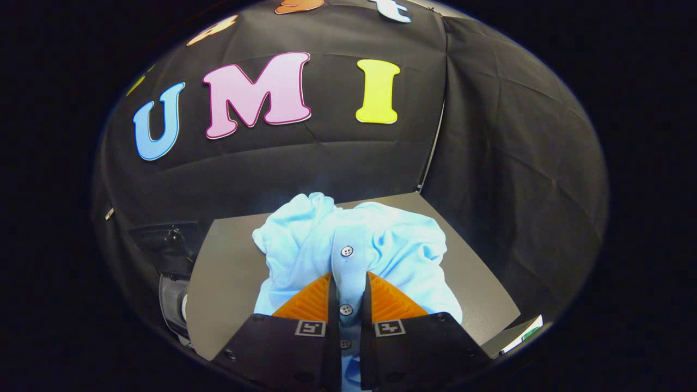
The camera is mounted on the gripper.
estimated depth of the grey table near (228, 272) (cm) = 16.0
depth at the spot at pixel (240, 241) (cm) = 20.8
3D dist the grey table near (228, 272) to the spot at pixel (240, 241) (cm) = 6.0
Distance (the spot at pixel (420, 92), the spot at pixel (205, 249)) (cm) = 79.0
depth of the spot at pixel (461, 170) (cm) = 59.6
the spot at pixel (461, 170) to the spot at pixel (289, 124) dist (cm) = 64.6
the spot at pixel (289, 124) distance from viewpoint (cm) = 48.5
